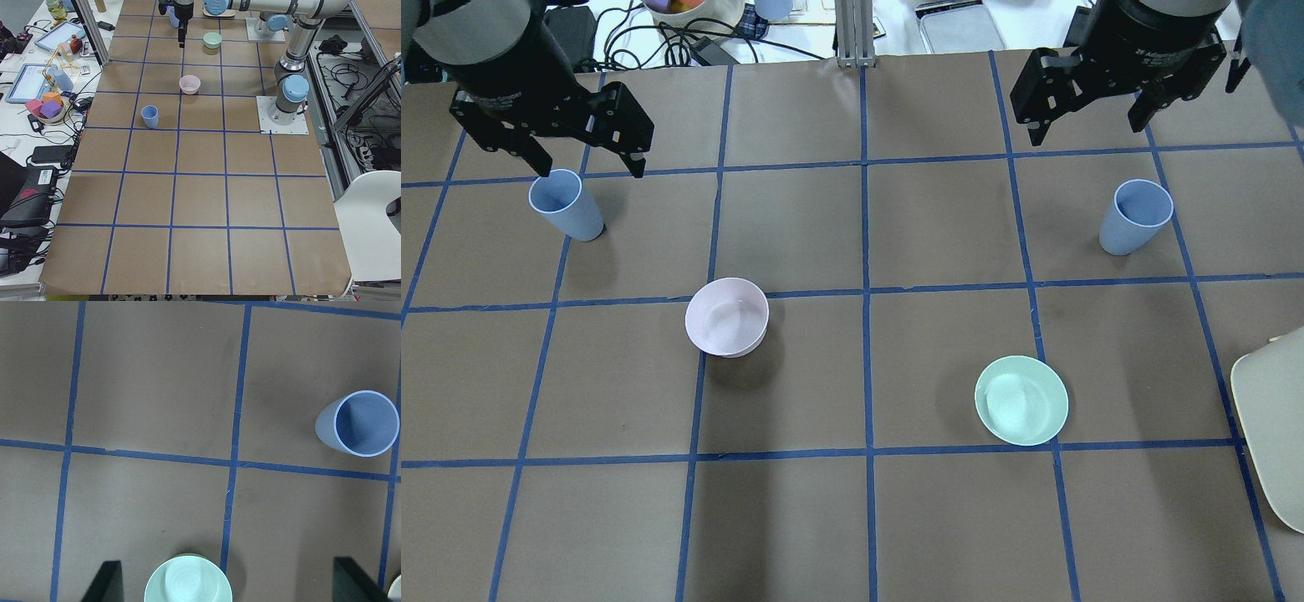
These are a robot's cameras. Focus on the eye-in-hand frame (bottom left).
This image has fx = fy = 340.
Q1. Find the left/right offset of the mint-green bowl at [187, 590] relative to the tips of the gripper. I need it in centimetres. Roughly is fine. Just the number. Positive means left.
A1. 3

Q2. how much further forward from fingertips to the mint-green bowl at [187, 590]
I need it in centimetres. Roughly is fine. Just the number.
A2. 33

